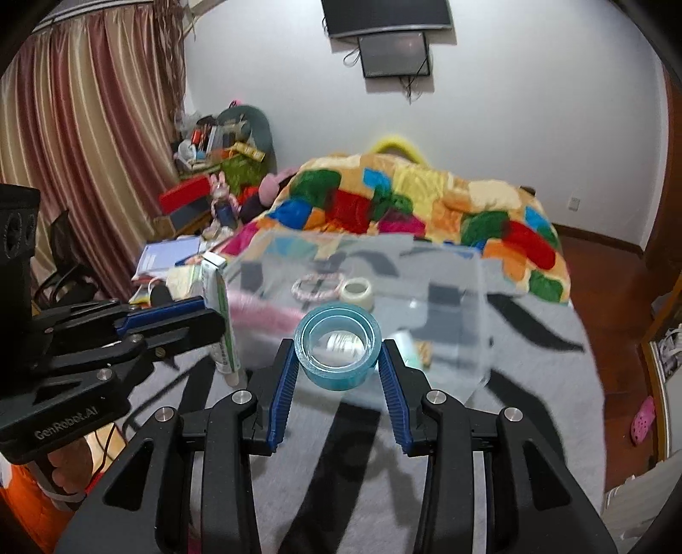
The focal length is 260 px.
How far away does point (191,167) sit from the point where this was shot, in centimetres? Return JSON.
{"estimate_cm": 156.5}
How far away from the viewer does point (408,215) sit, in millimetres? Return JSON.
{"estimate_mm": 743}
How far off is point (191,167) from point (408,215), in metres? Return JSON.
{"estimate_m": 1.625}
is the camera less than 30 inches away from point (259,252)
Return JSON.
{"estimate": true}
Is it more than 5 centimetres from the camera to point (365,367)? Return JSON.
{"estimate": true}
